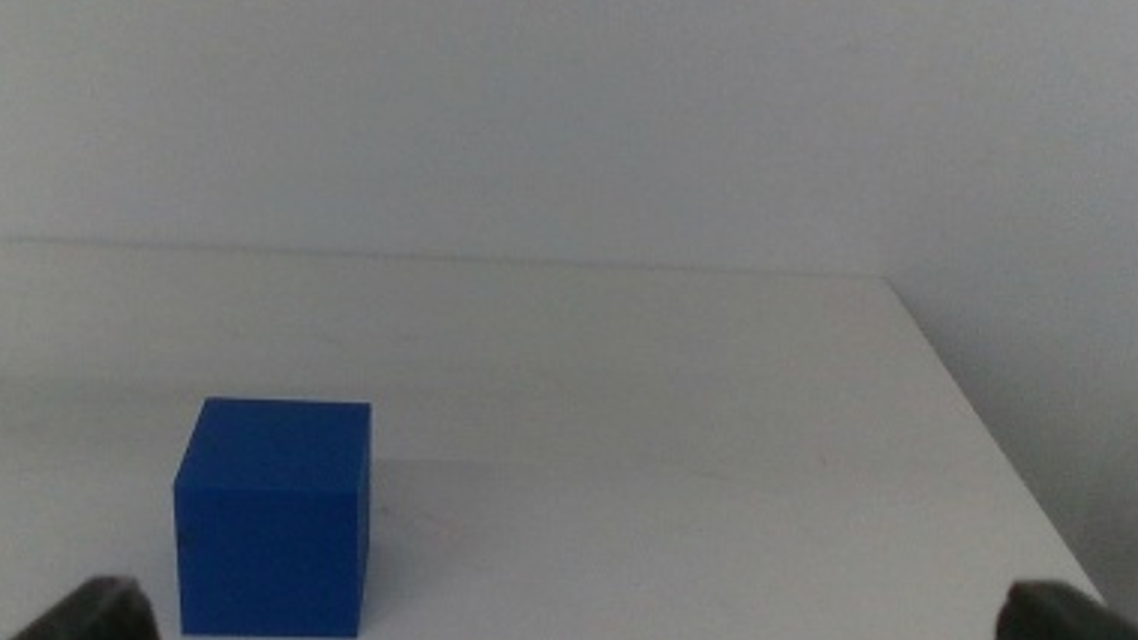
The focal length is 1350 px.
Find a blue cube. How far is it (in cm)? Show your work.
Position in the image: (274, 476)
Opposite edges: (268, 635), (274, 401)
Apparent size = sqrt((274 - 268)^2 + (635 - 401)^2) = 234 px
Physical size: about 6.9 cm
Depth = focal length * physical size / apparent size = 1350 * 6.9 / 234 = 39.8 cm
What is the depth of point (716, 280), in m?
0.66
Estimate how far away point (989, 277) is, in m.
0.67
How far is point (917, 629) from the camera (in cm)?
40.9
